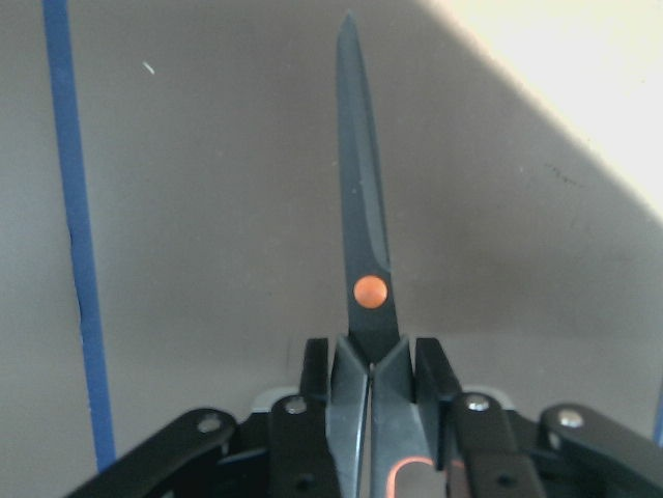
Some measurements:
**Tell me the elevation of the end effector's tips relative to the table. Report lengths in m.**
To bring its tips level with the table, the hand must descend 0.035 metres.

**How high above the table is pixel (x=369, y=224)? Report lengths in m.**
Relative to the table, the height of pixel (x=369, y=224) is 0.040 metres.

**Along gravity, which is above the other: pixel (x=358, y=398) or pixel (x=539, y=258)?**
Of pixel (x=358, y=398) and pixel (x=539, y=258), pixel (x=358, y=398) is higher.

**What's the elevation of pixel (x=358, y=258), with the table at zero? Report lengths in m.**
Measured up from the table, pixel (x=358, y=258) is at 0.040 metres.

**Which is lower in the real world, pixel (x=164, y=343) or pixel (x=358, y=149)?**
The one that's lower is pixel (x=164, y=343).

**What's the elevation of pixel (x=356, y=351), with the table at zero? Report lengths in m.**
Relative to the table, the height of pixel (x=356, y=351) is 0.046 metres.

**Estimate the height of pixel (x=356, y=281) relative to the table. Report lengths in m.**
Measured up from the table, pixel (x=356, y=281) is at 0.041 metres.

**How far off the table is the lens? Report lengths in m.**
The camera is 0.183 metres above the table.

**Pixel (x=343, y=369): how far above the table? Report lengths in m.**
Relative to the table, the height of pixel (x=343, y=369) is 0.050 metres.

